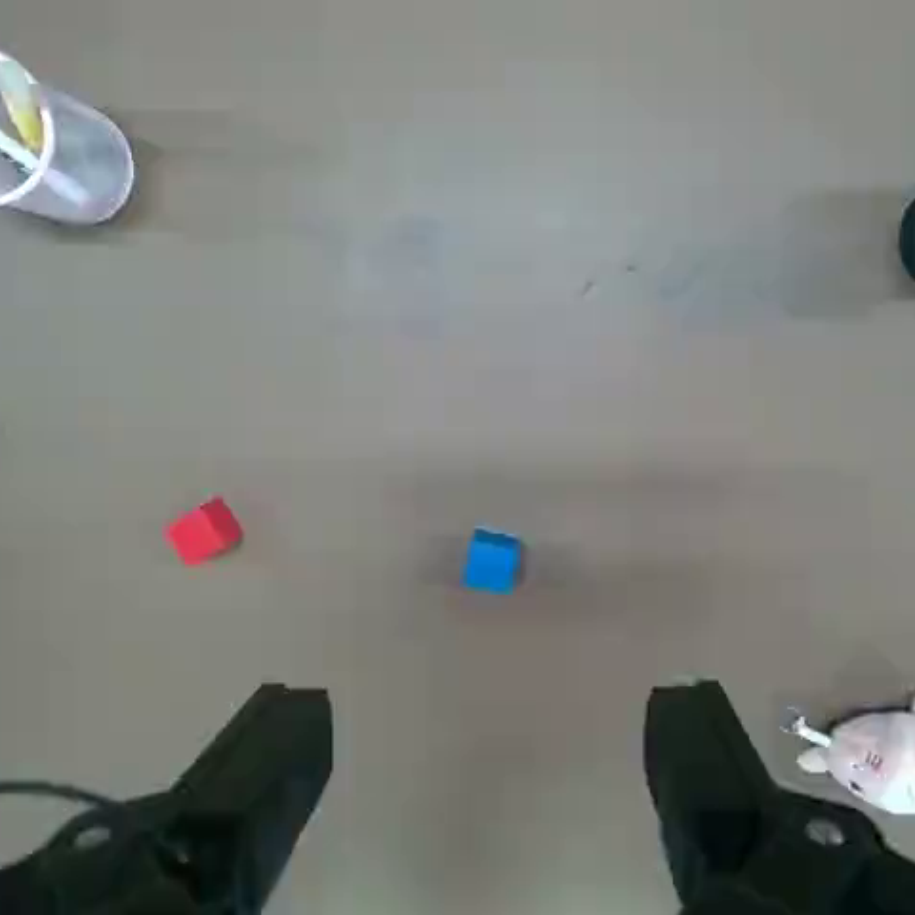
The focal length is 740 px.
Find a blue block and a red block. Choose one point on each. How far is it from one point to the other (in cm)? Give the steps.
Blue block: pixel (494, 553), depth ≈ 54.0 cm
Red block: pixel (206, 532), depth ≈ 53.3 cm
Difference across the image ≈ 20.9 cm
Depth difference = 54.0 - 53.3 = 0.7 cm
Total distance = √(difference across the image² + depth difference²) = √(20.9² + 0.7²) = 20.9 cm
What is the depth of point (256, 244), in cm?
52.9
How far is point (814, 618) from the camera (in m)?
0.588
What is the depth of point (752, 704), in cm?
60.1
